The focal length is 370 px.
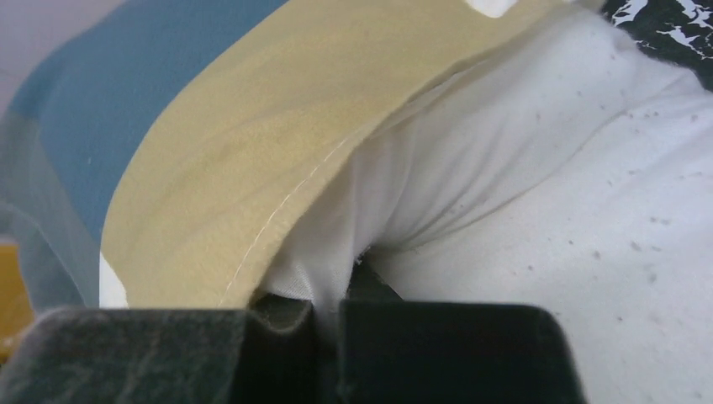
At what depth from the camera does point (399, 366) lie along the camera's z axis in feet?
0.101

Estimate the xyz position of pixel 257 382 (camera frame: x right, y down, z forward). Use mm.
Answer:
(-12, 21, 43)

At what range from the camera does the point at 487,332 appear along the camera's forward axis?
3.3 centimetres

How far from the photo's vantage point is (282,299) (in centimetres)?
8.6

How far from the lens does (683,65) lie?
0.770 ft

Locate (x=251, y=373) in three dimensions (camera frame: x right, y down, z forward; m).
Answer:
(-0.012, 0.019, 0.040)

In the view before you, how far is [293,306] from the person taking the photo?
0.081m

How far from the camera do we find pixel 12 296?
34.0 centimetres

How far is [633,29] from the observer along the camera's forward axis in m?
0.255

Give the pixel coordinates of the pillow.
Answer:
(546,210)

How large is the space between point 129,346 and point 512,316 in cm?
3.4

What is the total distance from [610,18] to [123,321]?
34.5cm

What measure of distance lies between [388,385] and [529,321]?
0.57 inches

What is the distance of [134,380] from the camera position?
0.097ft
